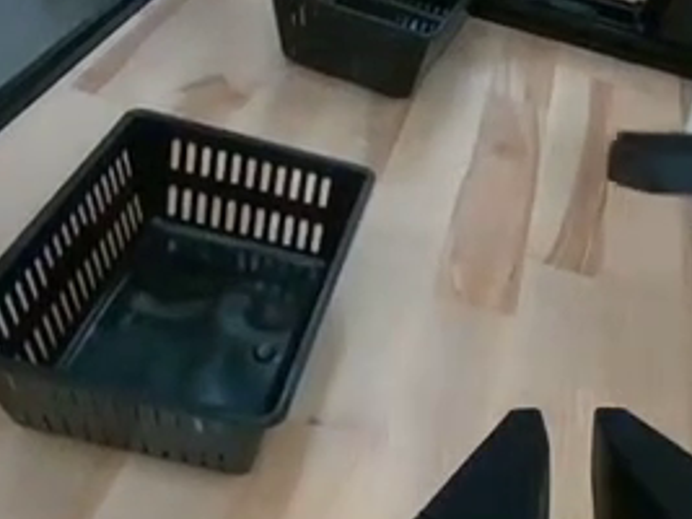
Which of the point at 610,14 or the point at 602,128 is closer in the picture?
the point at 602,128

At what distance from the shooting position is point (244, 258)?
41.5cm

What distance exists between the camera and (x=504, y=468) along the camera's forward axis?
8.3 centimetres

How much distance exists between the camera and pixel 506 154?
0.518 metres

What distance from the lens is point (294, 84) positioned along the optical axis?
1.791 ft

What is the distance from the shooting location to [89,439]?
323mm

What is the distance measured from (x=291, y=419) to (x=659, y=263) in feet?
0.758

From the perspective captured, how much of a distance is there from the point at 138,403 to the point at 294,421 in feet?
0.234

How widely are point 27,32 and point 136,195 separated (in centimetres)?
182.5

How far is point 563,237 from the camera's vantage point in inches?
18.15

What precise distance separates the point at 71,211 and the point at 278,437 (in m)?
0.119

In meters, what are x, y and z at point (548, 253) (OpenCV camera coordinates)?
(0.109, -0.004, 0.449)

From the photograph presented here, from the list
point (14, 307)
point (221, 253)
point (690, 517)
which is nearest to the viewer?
point (690, 517)

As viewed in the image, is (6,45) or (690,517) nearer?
(690,517)

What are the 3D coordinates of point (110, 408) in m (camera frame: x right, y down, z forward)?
(-0.077, 0.050, 0.300)

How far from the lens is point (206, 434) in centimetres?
30.1

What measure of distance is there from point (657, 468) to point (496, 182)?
16.58 inches

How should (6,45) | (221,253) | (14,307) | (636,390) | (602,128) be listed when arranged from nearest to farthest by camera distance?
(14,307) → (636,390) → (221,253) → (602,128) → (6,45)

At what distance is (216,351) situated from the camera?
14.48 inches

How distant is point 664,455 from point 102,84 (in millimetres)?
475

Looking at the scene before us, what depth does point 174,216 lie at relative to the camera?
0.423 metres

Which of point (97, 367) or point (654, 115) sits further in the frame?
point (654, 115)

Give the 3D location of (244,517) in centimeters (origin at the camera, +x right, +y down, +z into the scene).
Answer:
(-3.5, 9.2, 30.9)
